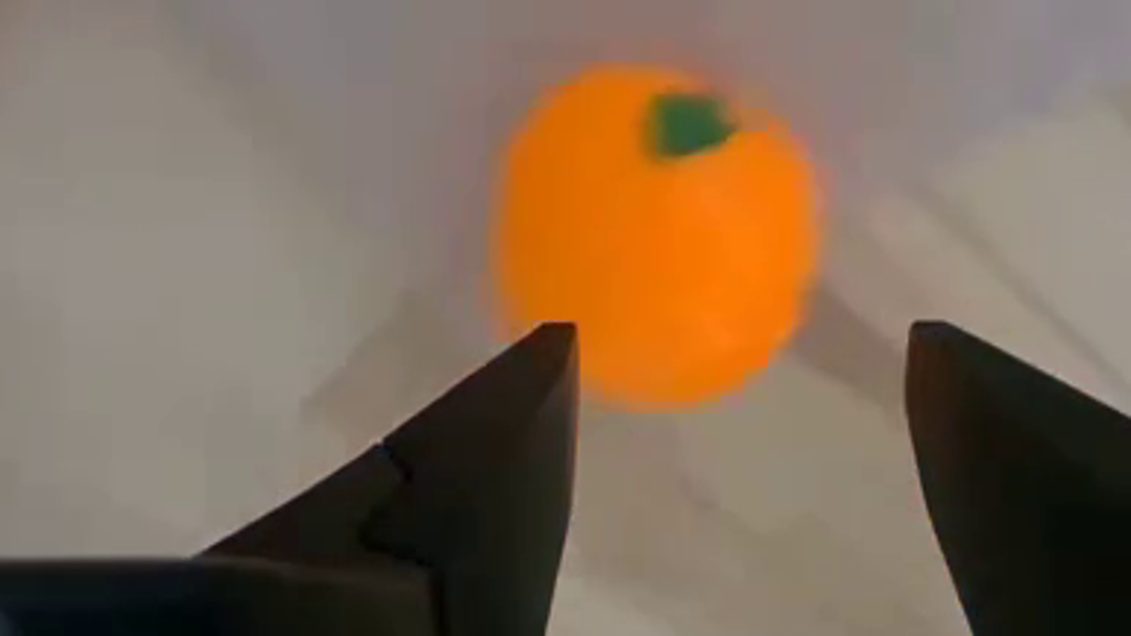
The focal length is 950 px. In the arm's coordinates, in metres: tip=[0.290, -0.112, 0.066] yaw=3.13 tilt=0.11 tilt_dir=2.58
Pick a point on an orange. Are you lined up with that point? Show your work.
Orange: at (657, 191)
Going straight down, the gripper lands at: (716, 230)
Error right in the picture: about -0.009 m
Error up in the picture: about 0.005 m
Picture right, in the arm's axes = (cos(yaw), sin(yaw)) = (cos(3.13), sin(3.13)) = (-1.000, 0.012)
Picture up, in the arm's axes = (-sin(yaw), cos(yaw)) = (-0.012, -1.000)
Move = error right * picture right + error up * picture up = -0.009 * (-1.000, 0.012) + 0.005 * (-0.012, -1.000) = (0.009, -0.005) m
Goal = tip + move = (0.290, -0.112) + (0.009, -0.005) = (0.299, -0.117) m
Length of the move = sqrt(0.009^2 + (-0.005)^2) = 0.010 m
Lined up (within 0.02 m)? 0.010 < 0.02, so yes
